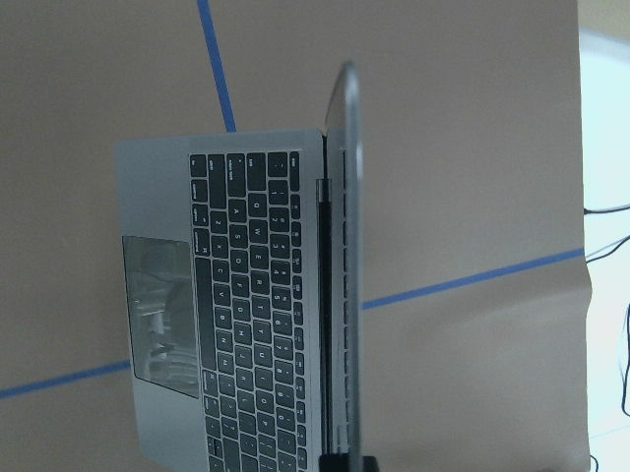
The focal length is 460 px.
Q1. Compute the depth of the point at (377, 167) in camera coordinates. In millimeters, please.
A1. 492 mm

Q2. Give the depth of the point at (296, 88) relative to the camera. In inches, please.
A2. 18.0 in

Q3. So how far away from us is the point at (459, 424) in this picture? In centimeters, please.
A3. 59.3 cm

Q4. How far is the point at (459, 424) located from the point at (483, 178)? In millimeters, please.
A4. 319 mm

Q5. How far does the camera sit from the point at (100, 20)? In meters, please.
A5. 0.415 m

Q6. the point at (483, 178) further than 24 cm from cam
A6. yep

